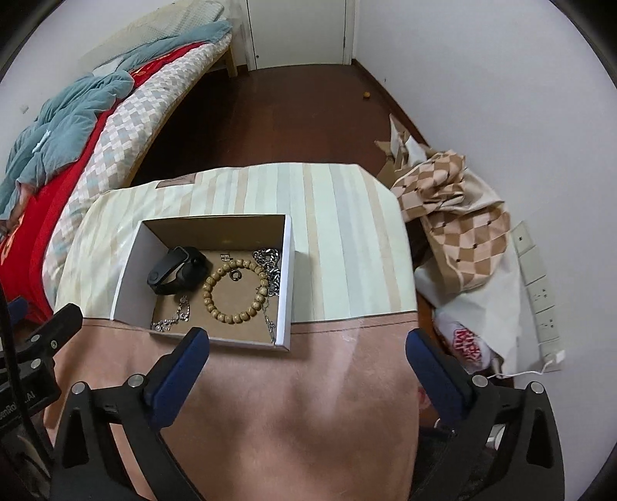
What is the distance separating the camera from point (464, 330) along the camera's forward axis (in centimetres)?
50.7

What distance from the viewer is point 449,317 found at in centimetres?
56.9

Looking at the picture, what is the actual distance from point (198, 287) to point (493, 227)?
695 millimetres

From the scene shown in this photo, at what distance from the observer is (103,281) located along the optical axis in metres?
0.25

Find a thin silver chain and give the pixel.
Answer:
(179, 316)

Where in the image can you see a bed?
(77, 127)

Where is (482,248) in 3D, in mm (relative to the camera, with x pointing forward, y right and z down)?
(515, 475, -36)

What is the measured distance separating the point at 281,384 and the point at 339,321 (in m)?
0.09

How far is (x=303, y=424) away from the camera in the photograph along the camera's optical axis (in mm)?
200

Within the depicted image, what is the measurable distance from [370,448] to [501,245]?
586 millimetres

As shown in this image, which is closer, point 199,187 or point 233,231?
point 233,231

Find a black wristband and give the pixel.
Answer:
[174, 270]

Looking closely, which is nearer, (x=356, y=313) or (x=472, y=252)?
(x=356, y=313)

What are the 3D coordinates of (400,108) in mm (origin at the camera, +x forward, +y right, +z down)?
(1105, 550, -897)

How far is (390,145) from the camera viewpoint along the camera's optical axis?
72.0cm

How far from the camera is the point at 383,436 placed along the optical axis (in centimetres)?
19.0

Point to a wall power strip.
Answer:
[539, 293]

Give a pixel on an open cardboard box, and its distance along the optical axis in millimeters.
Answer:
[130,266], 209 millimeters

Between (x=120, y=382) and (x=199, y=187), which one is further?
(x=199, y=187)

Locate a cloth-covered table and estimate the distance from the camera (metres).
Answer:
(347, 239), 0.288 metres

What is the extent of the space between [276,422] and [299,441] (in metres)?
0.03

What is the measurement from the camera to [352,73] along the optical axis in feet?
4.97

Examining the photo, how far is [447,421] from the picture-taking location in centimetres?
6.3
